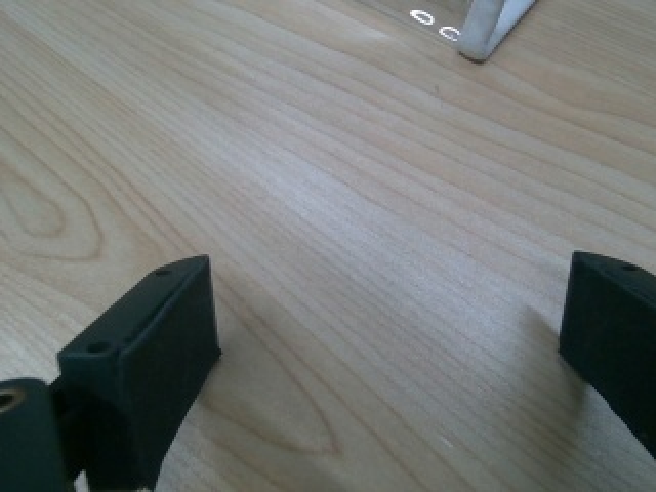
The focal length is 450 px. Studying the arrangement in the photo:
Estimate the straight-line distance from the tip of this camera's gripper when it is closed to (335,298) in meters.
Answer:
0.01

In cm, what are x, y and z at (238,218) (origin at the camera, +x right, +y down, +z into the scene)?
(-2.4, -0.7, 12.2)

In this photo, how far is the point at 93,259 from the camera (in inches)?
4.62

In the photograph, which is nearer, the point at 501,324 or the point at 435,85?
the point at 501,324

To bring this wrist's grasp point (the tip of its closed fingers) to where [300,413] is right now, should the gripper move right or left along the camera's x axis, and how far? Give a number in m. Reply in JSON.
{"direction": "left", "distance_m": 0.021}

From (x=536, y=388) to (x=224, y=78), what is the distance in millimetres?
129

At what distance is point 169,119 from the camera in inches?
5.52

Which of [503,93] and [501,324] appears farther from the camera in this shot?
[503,93]

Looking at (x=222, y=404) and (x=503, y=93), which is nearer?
(x=222, y=404)

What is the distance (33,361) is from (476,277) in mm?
106

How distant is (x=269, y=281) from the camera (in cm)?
11.2

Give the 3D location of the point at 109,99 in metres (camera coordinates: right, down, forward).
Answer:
(-0.070, -0.047, 0.146)

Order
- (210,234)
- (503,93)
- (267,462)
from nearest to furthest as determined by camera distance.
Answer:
1. (267,462)
2. (210,234)
3. (503,93)

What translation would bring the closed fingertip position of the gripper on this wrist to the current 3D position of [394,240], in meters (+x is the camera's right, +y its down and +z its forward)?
(0.003, -0.010, 0.004)

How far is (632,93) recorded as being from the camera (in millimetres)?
138

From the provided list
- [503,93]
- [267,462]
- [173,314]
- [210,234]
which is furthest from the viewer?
[503,93]

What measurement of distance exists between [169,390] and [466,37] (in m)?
0.14

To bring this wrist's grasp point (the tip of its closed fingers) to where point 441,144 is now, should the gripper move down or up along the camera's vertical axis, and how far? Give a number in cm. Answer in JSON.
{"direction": "up", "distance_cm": 3.9}

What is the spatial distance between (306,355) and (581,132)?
105 mm

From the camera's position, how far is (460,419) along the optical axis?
9.4cm

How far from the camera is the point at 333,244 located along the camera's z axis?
0.12 meters

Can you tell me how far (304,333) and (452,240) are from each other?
0.148ft

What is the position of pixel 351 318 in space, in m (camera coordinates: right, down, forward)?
(0.006, 0.017, 0.106)

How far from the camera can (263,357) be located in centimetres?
10.3

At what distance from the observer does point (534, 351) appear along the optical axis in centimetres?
10.0

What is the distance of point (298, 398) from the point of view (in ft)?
0.32

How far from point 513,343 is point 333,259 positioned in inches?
1.88
